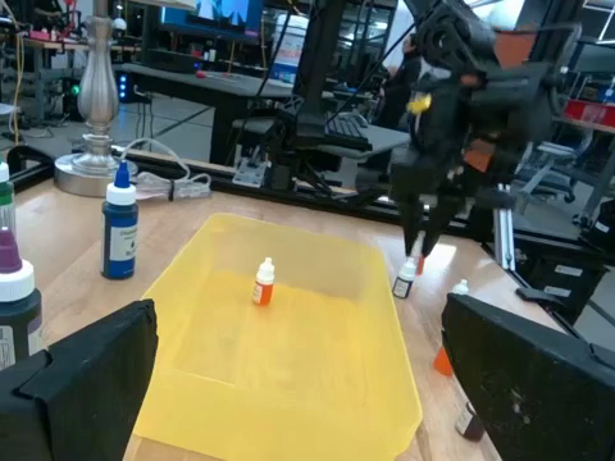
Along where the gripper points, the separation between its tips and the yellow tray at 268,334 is 23.2 centimetres.
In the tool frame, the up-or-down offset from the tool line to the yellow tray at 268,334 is 16.2 centimetres down.
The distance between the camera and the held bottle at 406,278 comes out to 49.2 centimetres.
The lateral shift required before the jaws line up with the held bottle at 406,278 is 16.5 centimetres right.
